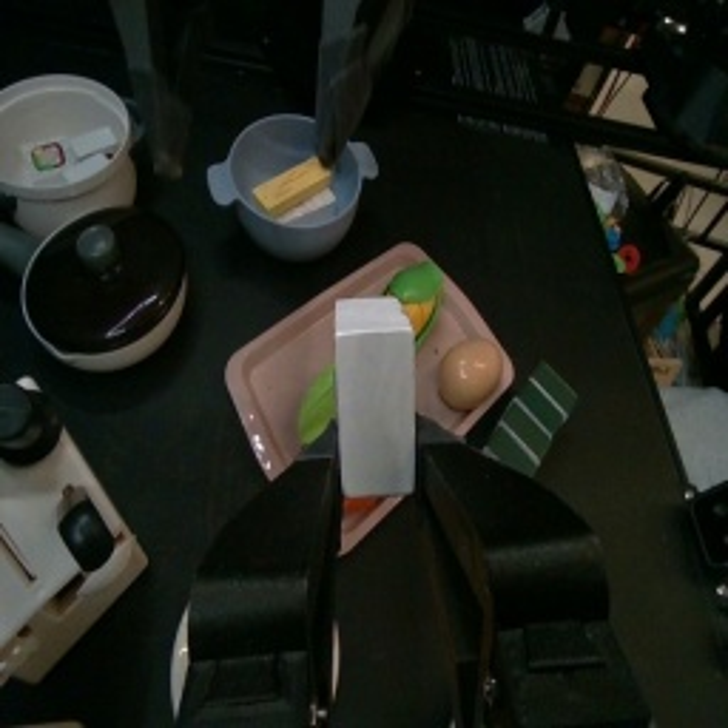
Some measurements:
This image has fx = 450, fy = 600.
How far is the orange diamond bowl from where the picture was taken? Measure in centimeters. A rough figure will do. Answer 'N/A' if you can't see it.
N/A

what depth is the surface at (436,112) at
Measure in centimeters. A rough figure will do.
59 cm

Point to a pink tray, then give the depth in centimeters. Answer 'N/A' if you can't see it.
(456,322), 43 cm

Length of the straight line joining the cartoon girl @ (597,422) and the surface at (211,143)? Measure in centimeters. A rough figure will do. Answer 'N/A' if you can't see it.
N/A

